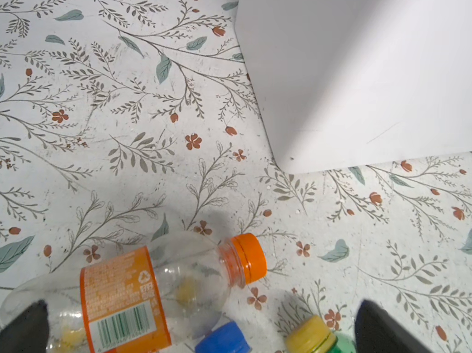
Q: Assuming the fingertips can cover 0.086 m in a straight line, is the green bottle too far for them to reach?
A: Yes
Q: The blue cap near (x=222, y=348) is the destination. Which way should the green bottle be pushed: left or right?
A: left
